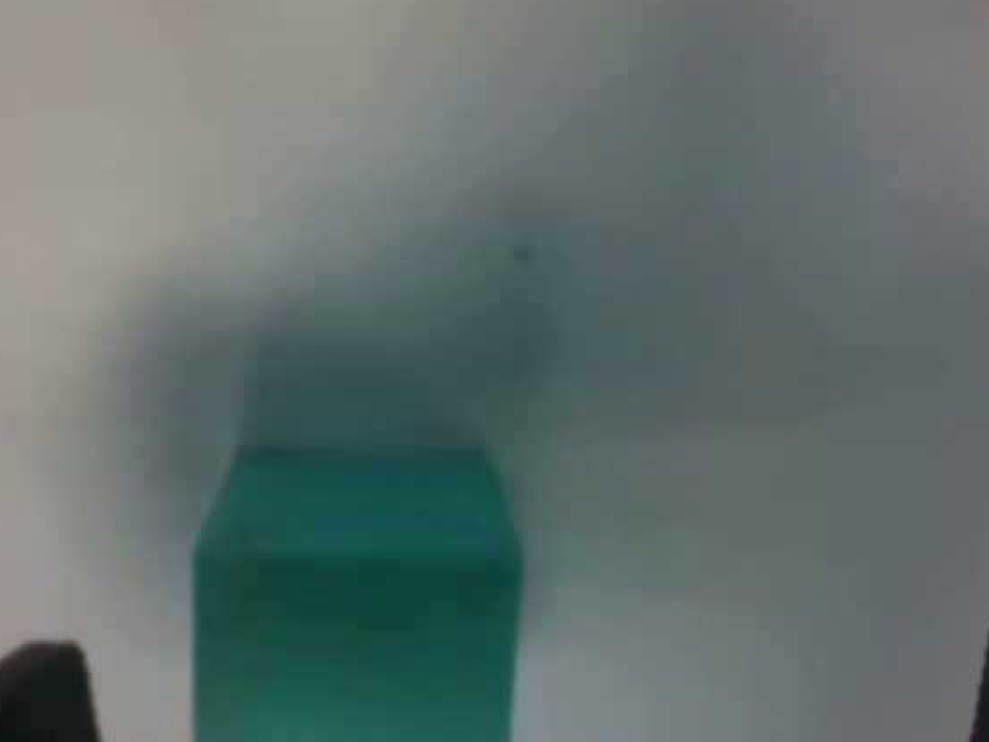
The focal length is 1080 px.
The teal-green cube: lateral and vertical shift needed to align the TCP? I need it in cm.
Left: 1.8 centimetres, then up: 0.4 centimetres
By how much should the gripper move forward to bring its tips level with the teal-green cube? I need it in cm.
1.8 centimetres
